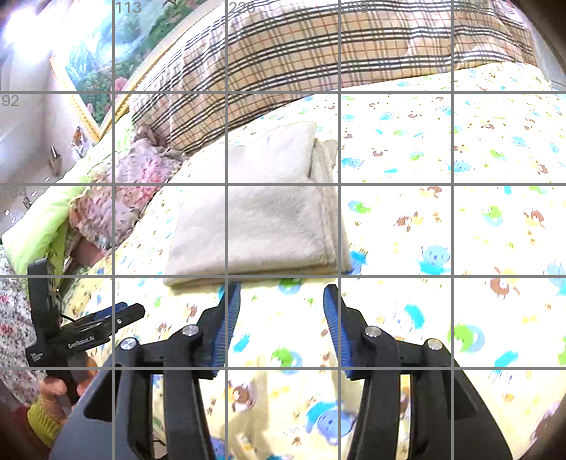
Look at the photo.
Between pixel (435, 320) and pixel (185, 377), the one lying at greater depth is pixel (435, 320).
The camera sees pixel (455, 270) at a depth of 12cm.
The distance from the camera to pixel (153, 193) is 61cm.
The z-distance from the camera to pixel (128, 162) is 58cm.
